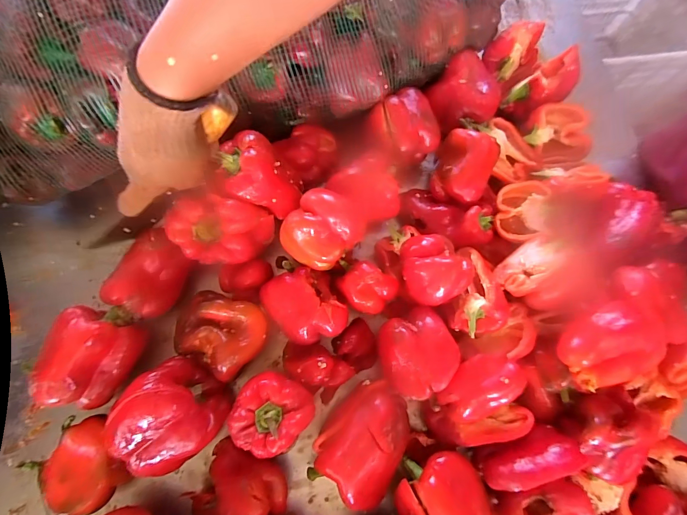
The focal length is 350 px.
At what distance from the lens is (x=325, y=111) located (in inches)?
20.19

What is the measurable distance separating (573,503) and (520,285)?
256 mm

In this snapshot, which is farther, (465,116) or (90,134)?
(465,116)

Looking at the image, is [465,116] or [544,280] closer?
[544,280]

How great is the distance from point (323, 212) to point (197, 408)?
0.864ft

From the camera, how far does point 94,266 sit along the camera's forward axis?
19.99 inches

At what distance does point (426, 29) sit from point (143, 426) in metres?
0.620

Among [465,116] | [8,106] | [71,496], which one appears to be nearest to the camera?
[71,496]

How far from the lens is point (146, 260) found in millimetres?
434

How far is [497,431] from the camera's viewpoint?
1.381 ft

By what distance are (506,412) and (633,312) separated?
0.610ft

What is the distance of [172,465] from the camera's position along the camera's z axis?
0.383m

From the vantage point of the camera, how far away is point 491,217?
474mm

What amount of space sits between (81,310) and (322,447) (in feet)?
1.084

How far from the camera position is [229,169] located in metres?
0.426

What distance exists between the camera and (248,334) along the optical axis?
16.70 inches

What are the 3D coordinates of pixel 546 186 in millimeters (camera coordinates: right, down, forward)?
(296, -104, 506)

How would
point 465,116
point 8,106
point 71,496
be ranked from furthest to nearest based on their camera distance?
point 465,116, point 8,106, point 71,496

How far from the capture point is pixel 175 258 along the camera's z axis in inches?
17.73

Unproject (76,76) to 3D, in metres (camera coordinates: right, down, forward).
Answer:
(-0.300, -0.203, 0.390)

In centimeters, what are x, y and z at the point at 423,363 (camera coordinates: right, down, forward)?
(9.5, 12.6, 41.2)

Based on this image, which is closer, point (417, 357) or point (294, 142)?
point (417, 357)

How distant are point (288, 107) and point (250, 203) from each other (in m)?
0.175
